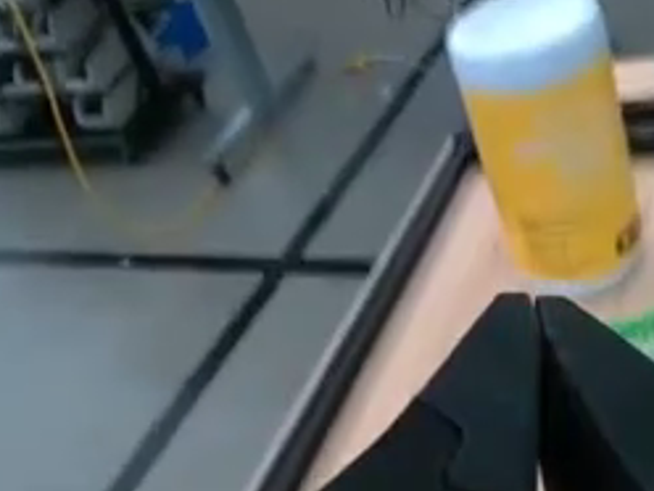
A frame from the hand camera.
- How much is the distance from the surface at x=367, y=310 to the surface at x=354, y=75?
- 2.56 meters
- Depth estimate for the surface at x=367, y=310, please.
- 0.69 meters
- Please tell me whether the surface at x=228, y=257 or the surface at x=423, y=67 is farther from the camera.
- The surface at x=423, y=67
